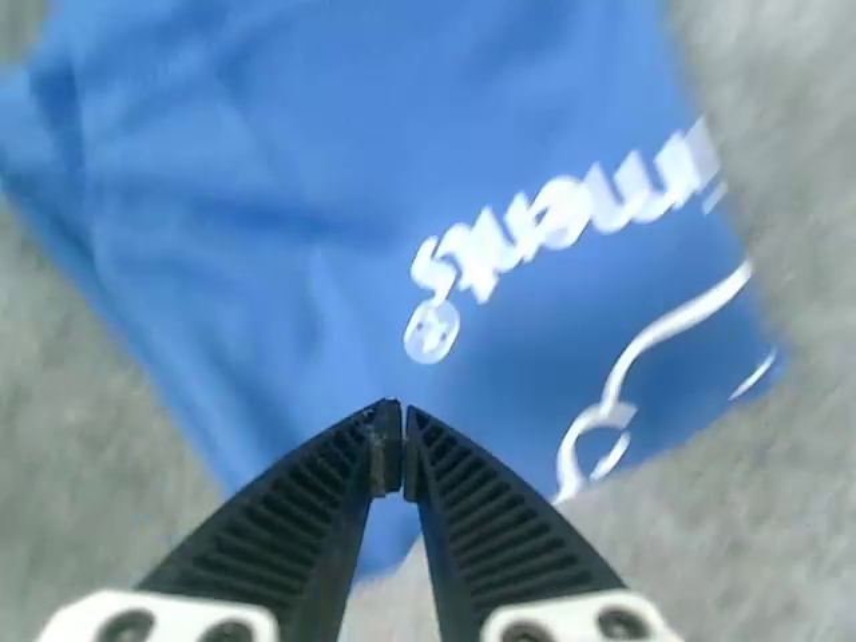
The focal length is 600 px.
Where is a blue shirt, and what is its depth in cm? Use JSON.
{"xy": [335, 201], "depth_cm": 15.6}
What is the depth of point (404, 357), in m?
0.17
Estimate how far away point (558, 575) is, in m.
0.08
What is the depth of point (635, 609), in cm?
7.4
